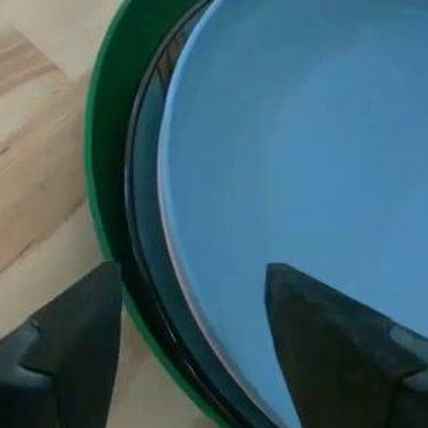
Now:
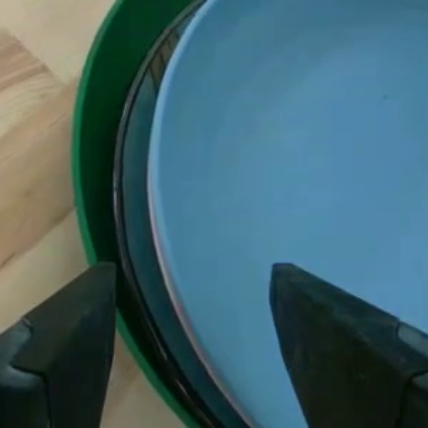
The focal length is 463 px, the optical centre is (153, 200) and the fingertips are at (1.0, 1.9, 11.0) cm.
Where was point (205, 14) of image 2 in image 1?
[209, 16]
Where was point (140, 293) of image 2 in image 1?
[150, 281]
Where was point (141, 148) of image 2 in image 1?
[151, 144]
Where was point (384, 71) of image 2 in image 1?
[381, 66]
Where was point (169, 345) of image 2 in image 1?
[179, 330]
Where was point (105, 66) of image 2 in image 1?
[115, 64]
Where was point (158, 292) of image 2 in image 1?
[169, 281]
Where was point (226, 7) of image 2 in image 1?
[231, 8]
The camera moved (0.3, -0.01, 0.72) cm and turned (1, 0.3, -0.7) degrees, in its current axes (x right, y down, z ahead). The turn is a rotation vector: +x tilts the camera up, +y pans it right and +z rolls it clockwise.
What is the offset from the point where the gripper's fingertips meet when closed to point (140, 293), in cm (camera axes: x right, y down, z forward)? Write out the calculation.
Match in image 1: (150, 281)
Lens distortion: small
Without the rotation = (150, 281) rotated by (-1, -0.3, 0.7) degrees = (147, 289)
Parallax in x = 147 - 140 = 7 px, too small to triangulate
Estimated depth ≈ 13.4 cm
Right of the camera = (x - centre x) × depth / focal length = (140 - 153) × 13.4 / 463 = -0.4 cm
Down from the camera = (y - centre y) × depth / focal length = (293 - 200) × 13.4 / 463 = 2.7 cm
Offset = (right, down, depth) - fingertips = (-0.4, 2.7, 13.4) - (1.0, 1.9, 11.0) = (-1.4, 0.8, 2.4) cm
Between the fingers? no
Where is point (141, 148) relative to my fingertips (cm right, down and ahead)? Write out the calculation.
Match in image 1: (151, 144)
Lens distortion: small
Without the rotation = (151, 144) rotated by (-1, -0.3, 0.7) degrees = (149, 152)
Parallax in x = 149 - 141 = 8 px, too small to triangulate
Estimated depth ≈ 15.0 cm
Right of the camera = (x - centre x) × depth / focal length = (141 - 153) × 15.0 / 463 = -0.4 cm
Down from the camera = (y - centre y) × depth / focal length = (148 - 200) × 15.0 / 463 = -1.7 cm
Offset = (right, down, depth) - fingertips = (-0.4, -1.7, 15.0) - (1.0, 1.9, 11.0) = (-1.4, -3.6, 4.0) cm
Between the fingers? no
